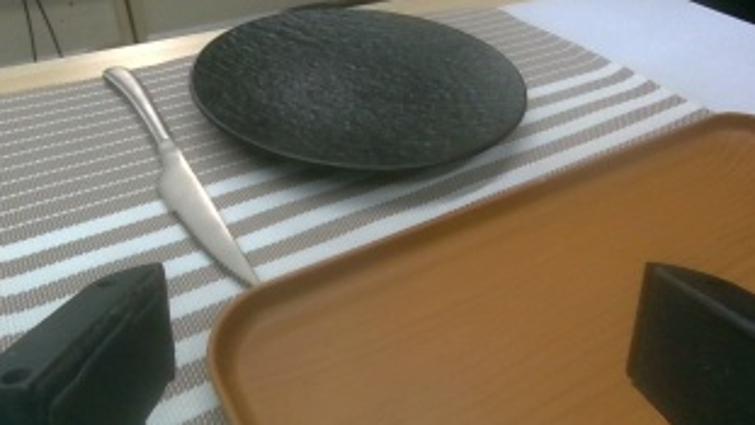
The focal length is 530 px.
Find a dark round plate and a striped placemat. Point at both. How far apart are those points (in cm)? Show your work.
Dark round plate: at (362, 88), depth ≈ 34.2 cm
Striped placemat: at (69, 222), depth ≈ 24.9 cm
Offset in the image plane ≈ 17.0 cm
Depth offset = 34.2 - 24.9 = 9.3 cm
Total distance = √(offset in the image plane² + depth offset²) = √(17.0² + 9.3²) = 19.4 cm
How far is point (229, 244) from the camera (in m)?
0.24
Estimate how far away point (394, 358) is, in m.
0.20
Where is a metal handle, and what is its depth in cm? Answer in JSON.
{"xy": [120, 76], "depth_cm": 34.3}
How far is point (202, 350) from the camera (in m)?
0.20
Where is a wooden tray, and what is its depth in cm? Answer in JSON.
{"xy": [445, 421], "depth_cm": 18.4}
